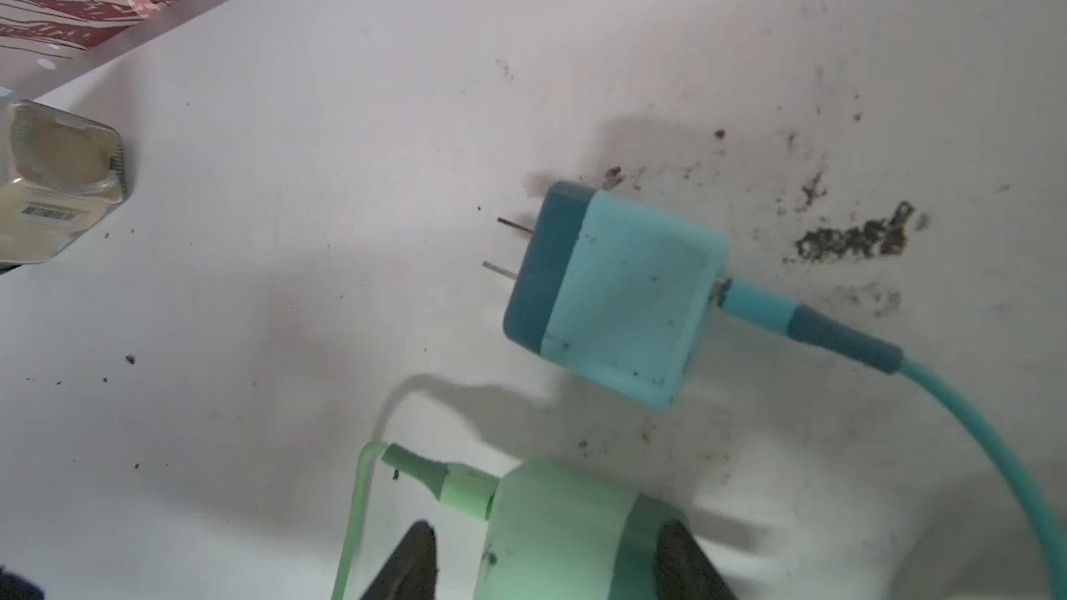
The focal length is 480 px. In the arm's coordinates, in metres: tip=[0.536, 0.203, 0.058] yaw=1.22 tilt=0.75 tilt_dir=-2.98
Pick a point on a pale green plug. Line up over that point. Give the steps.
Pale green plug: at (560, 582)
Going straight down, the gripper lands at: (571, 519)
Offset right in the picture ~ -0.003 m
Offset up in the picture ~ -0.013 m
Picture right, in the arm's axes = (cos(yaw), sin(yaw)) = (cos(1.22), sin(1.22)) = (0.344, 0.939)
Picture up, in the arm's axes = (-sin(yaw), cos(yaw)) = (-0.939, 0.344)
Move = offset right * picture right + offset up * picture up = -0.003 * (0.344, 0.939) + (-0.013) * (-0.939, 0.344) = (0.011, -0.007) m
Goal = tip + move = (0.536, 0.203) + (0.011, -0.007) = (0.547, 0.196) m
Length of the move = sqrt(0.011**2 + (-0.007)**2) = 0.013 m
Lined up before the move (within 0.02 m)? 0.013 < 0.02, so yes
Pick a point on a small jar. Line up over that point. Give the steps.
Small jar: at (27, 200)
Going straight down, the gripper lands at: (571, 519)
Offset right in the picture ~ -0.263 m
Offset up in the picture ~ 0.102 m
Picture right, in the arm's axes = (cos(yaw), sin(yaw)) = (cos(1.22), sin(1.22)) = (0.344, 0.939)
Picture up, in the arm's axes = (-sin(yaw), cos(yaw)) = (-0.939, 0.344)
Move = offset right * picture right + offset up * picture up = -0.263 * (0.344, 0.939) + 0.102 * (-0.939, 0.344) = (-0.186, -0.212) m
Goal = tip + move = (0.536, 0.203) + (-0.186, -0.212) = (0.350, -0.009) m
Length of the move = sqrt((-0.186)**2 + (-0.212)**2) = 0.282 m
Lined up before the move (within 0.02 m)? 0.282 >= 0.02, so no
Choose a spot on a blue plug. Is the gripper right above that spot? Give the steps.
Blue plug: at (627, 295)
Going straight down, the gripper lands at: (571, 519)
Offset right in the picture ~ 0.015 m
Offset up in the picture ~ 0.047 m
Picture right, in the arm's axes = (cos(yaw), sin(yaw)) = (cos(1.22), sin(1.22)) = (0.344, 0.939)
Picture up, in the arm's axes = (-sin(yaw), cos(yaw)) = (-0.939, 0.344)
Move = offset right * picture right + offset up * picture up = 0.015 * (0.344, 0.939) + 0.047 * (-0.939, 0.344) = (-0.039, 0.030) m
Goal = tip + move = (0.536, 0.203) + (-0.039, 0.030) = (0.497, 0.233) m
Length of the move = sqrt((-0.039)**2 + 0.030**2) = 0.049 m
Lined up (within 0.02 m)? 0.049 >= 0.02, so no
